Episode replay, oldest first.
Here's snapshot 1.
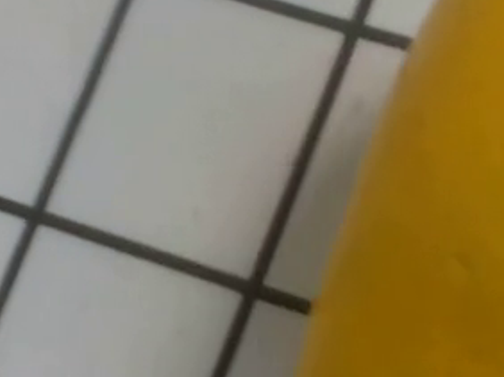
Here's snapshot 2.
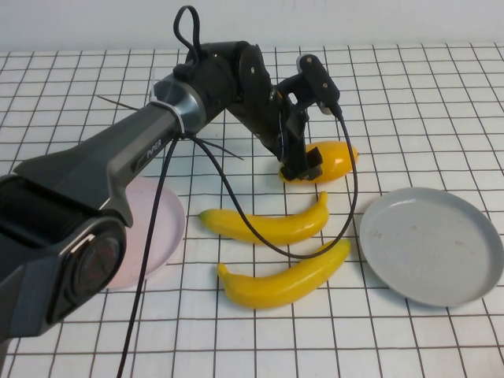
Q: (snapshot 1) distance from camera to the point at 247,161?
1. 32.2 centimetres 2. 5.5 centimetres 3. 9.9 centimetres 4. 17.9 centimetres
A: 4
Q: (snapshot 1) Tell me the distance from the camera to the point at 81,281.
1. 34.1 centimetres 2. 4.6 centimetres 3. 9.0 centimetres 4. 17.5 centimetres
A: 4
